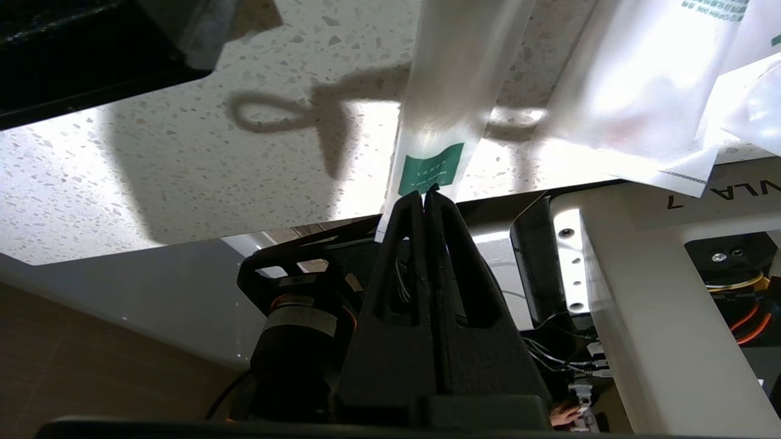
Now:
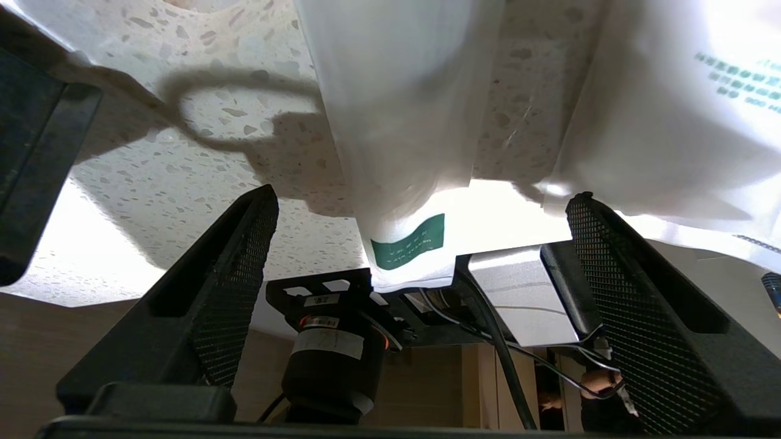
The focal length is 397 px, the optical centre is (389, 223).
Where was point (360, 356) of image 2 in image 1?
[333, 334]
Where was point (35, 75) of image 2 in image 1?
out of view
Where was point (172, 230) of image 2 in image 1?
[209, 154]
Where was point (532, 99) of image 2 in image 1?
[552, 37]
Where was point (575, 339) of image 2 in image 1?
[530, 326]
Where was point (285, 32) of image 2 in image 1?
out of view
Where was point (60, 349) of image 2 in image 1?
out of view
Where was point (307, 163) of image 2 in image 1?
[368, 82]
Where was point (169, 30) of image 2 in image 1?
out of view
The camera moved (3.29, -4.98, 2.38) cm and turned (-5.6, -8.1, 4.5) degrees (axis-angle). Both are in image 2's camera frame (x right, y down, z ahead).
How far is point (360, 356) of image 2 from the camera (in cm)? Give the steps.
In image 1: (333, 334)
Lens distortion: small
Without the rotation = (333, 334) rotated by (5.6, 8.1, -4.5) degrees = (397, 294)
Shift in y = 294 - 356 = -62 px
Pixels from centre = 294 - 223 = 71 px
Depth = (focal length * move down - pixels from centre * move ahead) / shift = (397 * (-4.98) - 71 * 2.38) / (-62) = (-1977.06 - 168.98) / (-62) = -2146.04 / (-62) = 34.6 cm
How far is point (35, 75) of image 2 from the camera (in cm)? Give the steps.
In image 1: out of view, so can't triangulate
Depth ~ 8.0 cm
